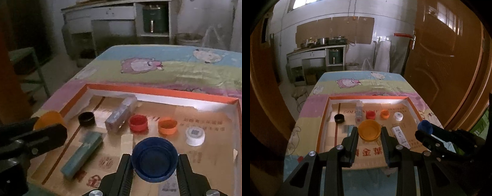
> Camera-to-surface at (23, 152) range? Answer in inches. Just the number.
3.8
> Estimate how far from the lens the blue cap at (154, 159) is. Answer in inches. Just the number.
4.5
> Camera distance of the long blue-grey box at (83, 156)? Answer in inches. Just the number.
9.8
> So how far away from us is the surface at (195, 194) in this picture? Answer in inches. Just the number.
2.8
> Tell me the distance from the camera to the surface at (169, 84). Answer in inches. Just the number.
15.2
